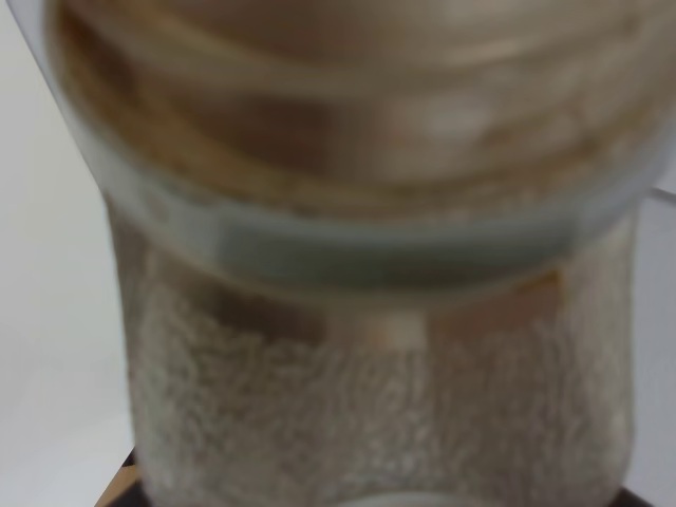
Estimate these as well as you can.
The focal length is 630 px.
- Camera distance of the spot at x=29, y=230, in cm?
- 28.6 cm
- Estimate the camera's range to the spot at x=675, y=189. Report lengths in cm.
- 41.9 cm
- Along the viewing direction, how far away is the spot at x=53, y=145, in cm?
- 27.9 cm
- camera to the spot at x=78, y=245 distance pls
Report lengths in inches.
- 12.7 in
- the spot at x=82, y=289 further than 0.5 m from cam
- Nope
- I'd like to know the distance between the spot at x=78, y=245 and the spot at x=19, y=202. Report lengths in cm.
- 5.1 cm
